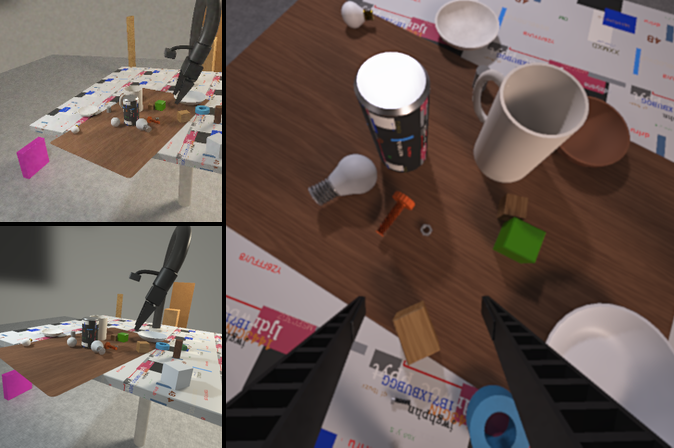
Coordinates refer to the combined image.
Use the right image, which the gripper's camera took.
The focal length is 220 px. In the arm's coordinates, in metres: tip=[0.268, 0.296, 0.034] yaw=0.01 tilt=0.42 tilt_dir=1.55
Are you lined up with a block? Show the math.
Block: pixel (415, 333)
Going straight down, the gripper lands at: (423, 290)
Error right in the image: about -0.007 m
Error up in the image: about -0.035 m
Image right, in the arm's axes = (cos(yaw), sin(yaw)) = (cos(0.01), sin(0.01)) = (1.000, 0.010)
Image up, in the arm's axes = (-sin(yaw), cos(yaw)) = (-0.010, 1.000)
Move = error right * image right + error up * image up = -0.007 * (1.000, 0.010) + (-0.035) * (-0.010, 1.000) = (-0.007, -0.035) m
Goal = tip + move = (0.268, 0.296) + (-0.007, -0.035) = (0.261, 0.261) m
Length of the move = sqrt((-0.007)^2 + (-0.035)^2) = 0.036 m
Lined up (within 0.02 m)? 0.036 >= 0.02, so no
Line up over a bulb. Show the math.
Bulb: pixel (346, 179)
Going straight down, the gripper lands at: (423, 290)
Error right in the image: about -0.088 m
Error up in the image: about 0.124 m
Image right, in the arm's axes = (cos(yaw), sin(yaw)) = (cos(0.01), sin(0.01)) = (1.000, 0.010)
Image up, in the arm's axes = (-sin(yaw), cos(yaw)) = (-0.010, 1.000)
Move = error right * image right + error up * image up = -0.088 * (1.000, 0.010) + 0.124 * (-0.010, 1.000) = (-0.089, 0.123) m
Goal = tip + move = (0.268, 0.296) + (-0.089, 0.123) = (0.179, 0.419) m
Length of the move = sqrt((-0.089)^2 + 0.123^2) = 0.152 m
Lined up before the move (within 0.02 m)? 0.152 >= 0.02, so no
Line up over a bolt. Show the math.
Bolt: pixel (395, 211)
Going straight down, the gripper lands at: (423, 290)
Error right in the image: about -0.034 m
Error up in the image: about 0.091 m
Image right, in the arm's axes = (cos(yaw), sin(yaw)) = (cos(0.01), sin(0.01)) = (1.000, 0.010)
Image up, in the arm's axes = (-sin(yaw), cos(yaw)) = (-0.010, 1.000)
Move = error right * image right + error up * image up = -0.034 * (1.000, 0.010) + 0.091 * (-0.010, 1.000) = (-0.035, 0.091) m
Goal = tip + move = (0.268, 0.296) + (-0.035, 0.091) = (0.233, 0.387) m
Length of the move = sqrt((-0.035)^2 + 0.091^2) = 0.097 m
Lined up before the move (within 0.02 m)? 0.097 >= 0.02, so no
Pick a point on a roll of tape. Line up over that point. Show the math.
Roll of tape: pixel (489, 404)
Going straight down, the gripper lands at: (423, 290)
Error right in the image: about 0.067 m
Error up in the image: about -0.106 m
Image right, in the arm's axes = (cos(yaw), sin(yaw)) = (cos(0.01), sin(0.01)) = (1.000, 0.010)
Image up, in the arm's axes = (-sin(yaw), cos(yaw)) = (-0.010, 1.000)
Move = error right * image right + error up * image up = 0.067 * (1.000, 0.010) + (-0.106) * (-0.010, 1.000) = (0.068, -0.105) m
Goal = tip + move = (0.268, 0.296) + (0.068, -0.105) = (0.336, 0.191) m
Length of the move = sqrt(0.068^2 + (-0.105)^2) = 0.125 m
Lined up before the move (within 0.02 m)? 0.125 >= 0.02, so no
